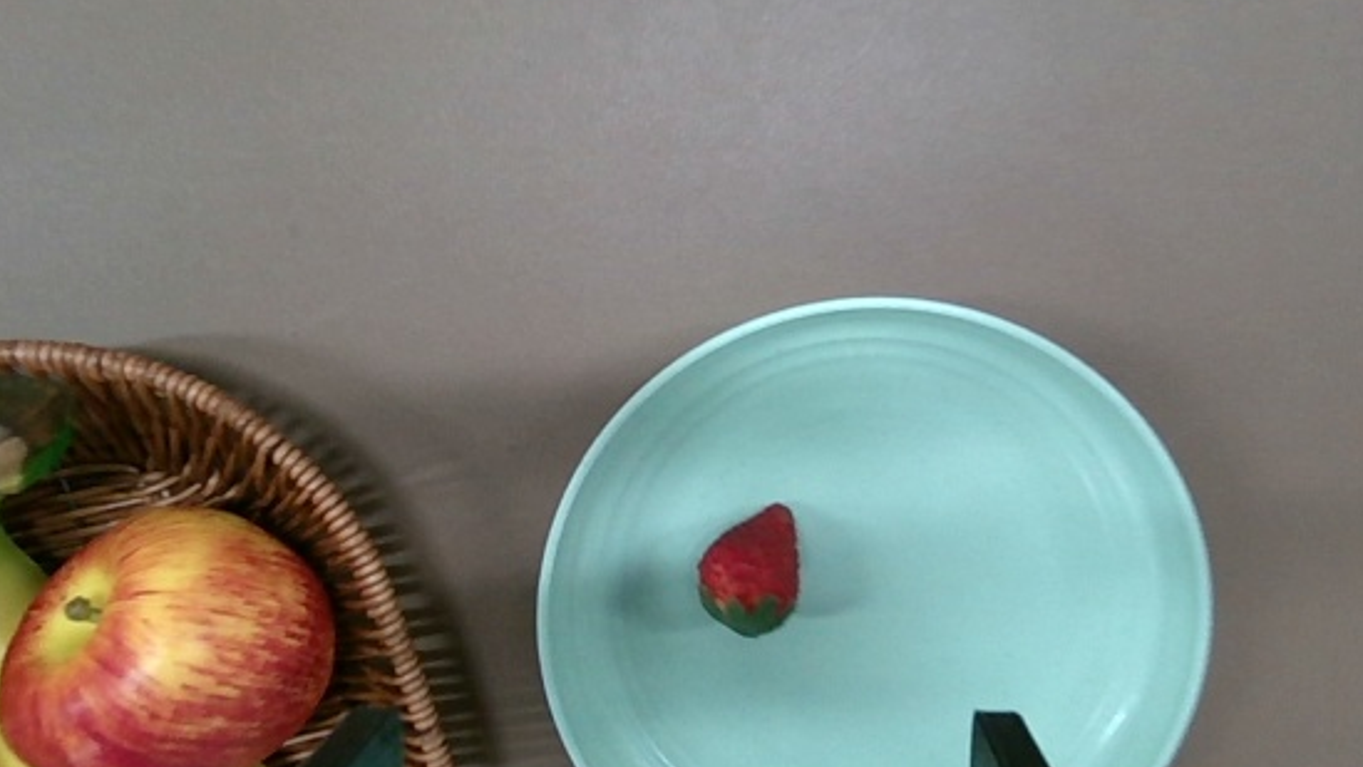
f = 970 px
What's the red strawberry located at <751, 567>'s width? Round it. Best guess: 3 centimeters.
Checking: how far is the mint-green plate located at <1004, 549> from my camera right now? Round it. Its depth is about 30 centimeters.
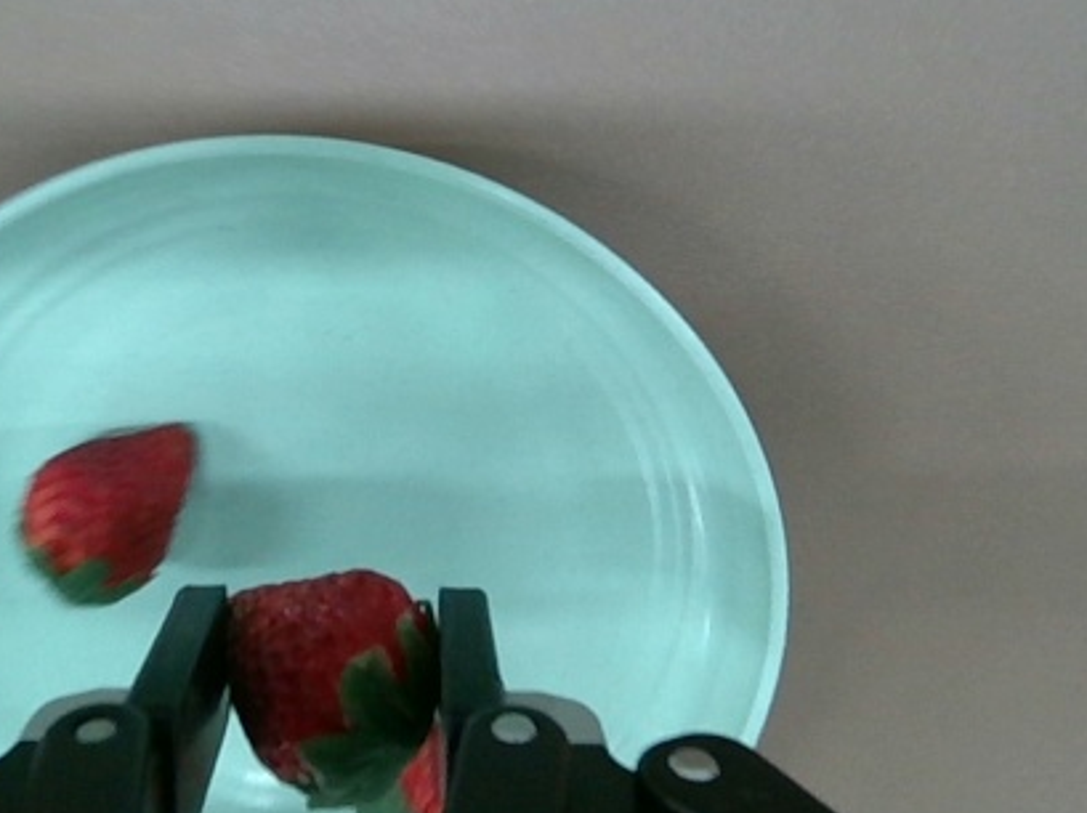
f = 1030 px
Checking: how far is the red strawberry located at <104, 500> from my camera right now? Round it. Its depth is about 19 centimeters.
